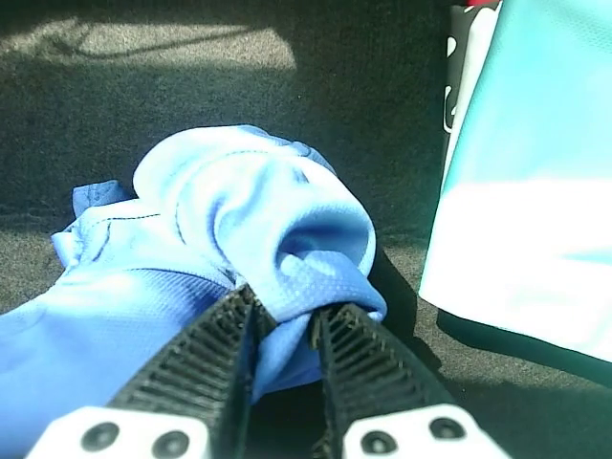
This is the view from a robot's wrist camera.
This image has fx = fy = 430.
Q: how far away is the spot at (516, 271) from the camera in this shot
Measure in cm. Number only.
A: 18.1
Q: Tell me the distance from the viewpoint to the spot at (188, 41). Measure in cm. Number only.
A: 26.3
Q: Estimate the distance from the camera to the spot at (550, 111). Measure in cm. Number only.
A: 18.1
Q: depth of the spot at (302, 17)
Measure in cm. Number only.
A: 25.6
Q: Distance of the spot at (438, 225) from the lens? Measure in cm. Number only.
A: 19.6
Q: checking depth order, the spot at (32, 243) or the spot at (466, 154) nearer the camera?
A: spot at (466, 154)
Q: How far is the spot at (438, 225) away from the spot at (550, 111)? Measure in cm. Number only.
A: 6.5
